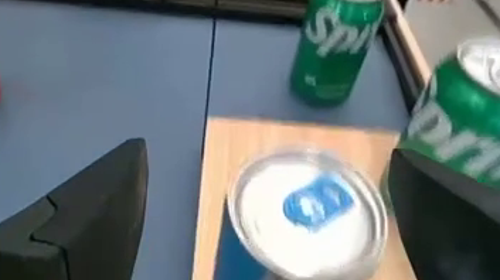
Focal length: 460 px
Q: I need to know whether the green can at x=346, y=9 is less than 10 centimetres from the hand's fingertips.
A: No.
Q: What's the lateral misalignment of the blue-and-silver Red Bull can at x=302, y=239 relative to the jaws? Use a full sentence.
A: The sideways correction needed to align the end effector with the blue-and-silver Red Bull can at x=302, y=239 is 1.0 centimetres to the right.
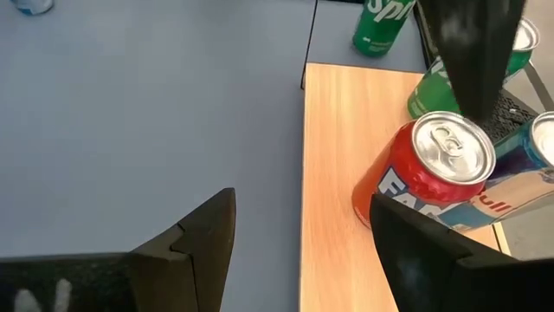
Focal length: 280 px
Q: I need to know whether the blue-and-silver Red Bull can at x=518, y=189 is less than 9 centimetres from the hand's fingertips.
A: No.
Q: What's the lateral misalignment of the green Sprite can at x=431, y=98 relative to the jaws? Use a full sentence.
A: The sideways correction needed to align the end effector with the green Sprite can at x=431, y=98 is 14.7 centimetres to the right.
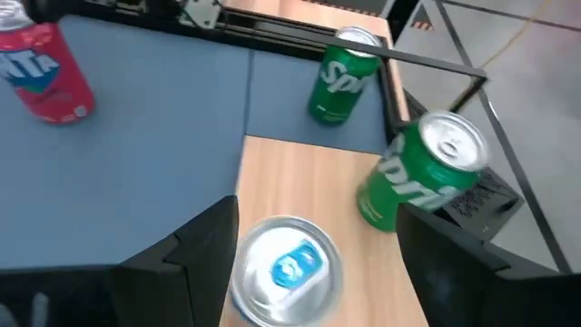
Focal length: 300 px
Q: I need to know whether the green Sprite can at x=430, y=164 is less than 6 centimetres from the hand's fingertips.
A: No.
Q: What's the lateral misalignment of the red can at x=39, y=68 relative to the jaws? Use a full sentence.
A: The sideways correction needed to align the end effector with the red can at x=39, y=68 is 25.3 centimetres to the left.
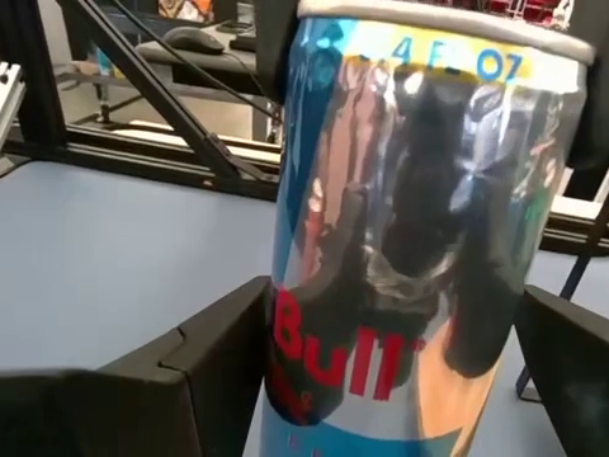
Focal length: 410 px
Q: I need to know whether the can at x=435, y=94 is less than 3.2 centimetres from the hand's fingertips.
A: No.
